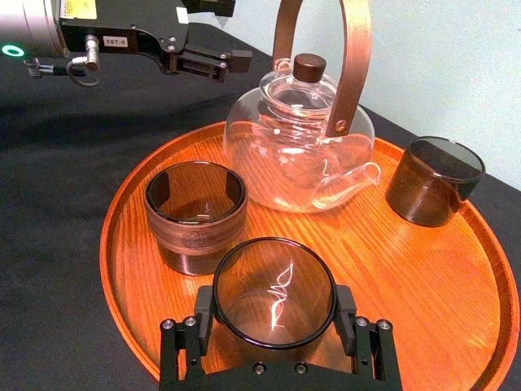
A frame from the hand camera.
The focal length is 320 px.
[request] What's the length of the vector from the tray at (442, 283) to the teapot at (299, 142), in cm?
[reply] 16.0 centimetres.
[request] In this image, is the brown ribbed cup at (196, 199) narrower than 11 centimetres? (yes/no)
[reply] Yes.
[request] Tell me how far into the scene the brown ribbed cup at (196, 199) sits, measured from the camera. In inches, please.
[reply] 10.6 inches.
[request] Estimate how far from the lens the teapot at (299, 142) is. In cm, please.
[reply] 25.5 centimetres.
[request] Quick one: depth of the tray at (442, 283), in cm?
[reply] 25.3 centimetres.
